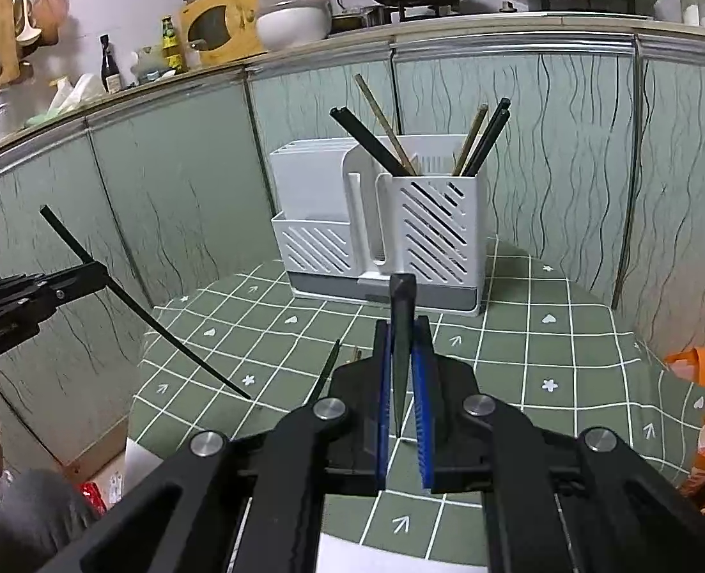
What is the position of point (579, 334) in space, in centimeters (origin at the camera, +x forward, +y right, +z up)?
(36.2, 23.5, -5.6)

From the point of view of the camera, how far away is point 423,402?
0.087 m

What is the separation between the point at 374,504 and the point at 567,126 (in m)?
0.604

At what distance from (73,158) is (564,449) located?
34.81 inches

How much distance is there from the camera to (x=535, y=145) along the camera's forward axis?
23.12 inches

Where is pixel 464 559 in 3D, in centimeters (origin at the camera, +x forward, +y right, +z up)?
(21.3, 6.9, -19.0)

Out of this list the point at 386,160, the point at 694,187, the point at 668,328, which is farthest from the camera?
the point at 668,328

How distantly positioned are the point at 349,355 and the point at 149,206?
2.181 feet

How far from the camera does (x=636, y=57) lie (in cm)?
39.1

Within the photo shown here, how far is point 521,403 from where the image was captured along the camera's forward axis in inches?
12.31

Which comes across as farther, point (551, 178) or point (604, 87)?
point (551, 178)

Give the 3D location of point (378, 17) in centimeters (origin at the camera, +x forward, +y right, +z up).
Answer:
(102.6, 6.1, 84.0)

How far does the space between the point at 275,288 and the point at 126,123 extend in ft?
1.784

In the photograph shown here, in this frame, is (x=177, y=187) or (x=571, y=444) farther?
(x=177, y=187)

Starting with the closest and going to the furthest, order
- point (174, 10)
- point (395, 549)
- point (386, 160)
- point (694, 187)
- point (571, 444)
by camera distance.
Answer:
point (571, 444)
point (395, 549)
point (386, 160)
point (694, 187)
point (174, 10)

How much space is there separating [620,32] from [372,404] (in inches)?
25.06

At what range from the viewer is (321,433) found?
77 mm

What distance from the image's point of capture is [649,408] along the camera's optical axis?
259mm

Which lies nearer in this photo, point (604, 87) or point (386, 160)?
point (386, 160)

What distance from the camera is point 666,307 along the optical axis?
56.1 cm

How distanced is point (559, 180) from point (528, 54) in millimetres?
225

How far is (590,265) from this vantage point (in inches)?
25.10

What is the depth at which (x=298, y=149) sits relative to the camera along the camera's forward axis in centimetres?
43.4
